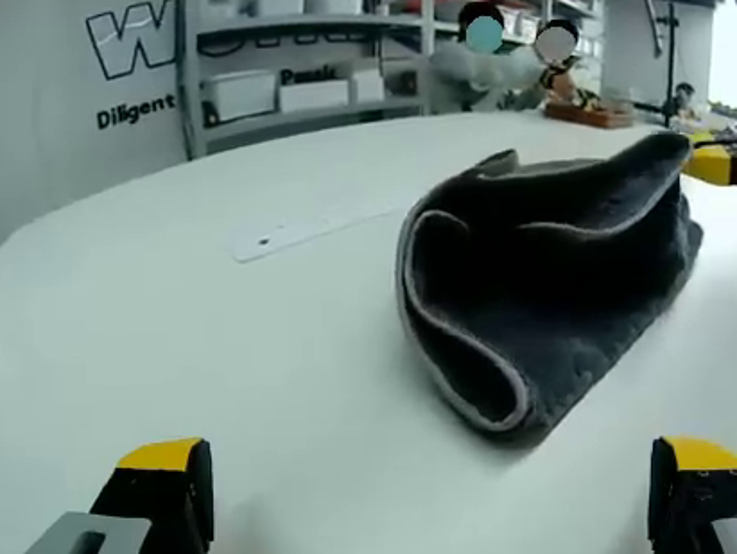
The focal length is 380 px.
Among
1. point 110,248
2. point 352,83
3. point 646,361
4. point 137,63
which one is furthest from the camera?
point 352,83

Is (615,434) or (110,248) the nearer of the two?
(615,434)

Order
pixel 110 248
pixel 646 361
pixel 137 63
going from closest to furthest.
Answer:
pixel 646 361, pixel 110 248, pixel 137 63

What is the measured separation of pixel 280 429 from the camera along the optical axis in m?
0.170

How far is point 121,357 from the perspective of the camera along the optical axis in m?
0.220

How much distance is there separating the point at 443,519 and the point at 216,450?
108 mm

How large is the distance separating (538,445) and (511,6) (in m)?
4.344

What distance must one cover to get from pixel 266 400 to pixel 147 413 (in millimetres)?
74

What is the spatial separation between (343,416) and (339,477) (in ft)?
0.112

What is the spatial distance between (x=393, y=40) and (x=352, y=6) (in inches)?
36.00

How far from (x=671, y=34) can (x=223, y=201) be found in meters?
2.274

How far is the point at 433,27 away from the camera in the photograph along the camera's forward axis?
205.9cm

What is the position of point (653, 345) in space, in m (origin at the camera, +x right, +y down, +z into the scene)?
(0.175, 0.043, 0.185)

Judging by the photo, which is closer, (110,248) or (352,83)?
(110,248)

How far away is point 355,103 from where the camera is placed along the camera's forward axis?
7.389 feet

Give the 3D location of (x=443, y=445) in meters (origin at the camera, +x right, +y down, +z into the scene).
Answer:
(0.031, 0.075, 0.154)

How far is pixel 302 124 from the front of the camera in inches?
96.88

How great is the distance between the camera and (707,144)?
0.192 meters

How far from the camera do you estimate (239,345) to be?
0.227m

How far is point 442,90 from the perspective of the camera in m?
1.438

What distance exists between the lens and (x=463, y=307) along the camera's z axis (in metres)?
0.214

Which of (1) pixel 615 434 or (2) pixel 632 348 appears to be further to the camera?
(2) pixel 632 348

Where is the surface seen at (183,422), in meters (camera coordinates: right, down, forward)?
(-0.100, 0.075, 0.174)
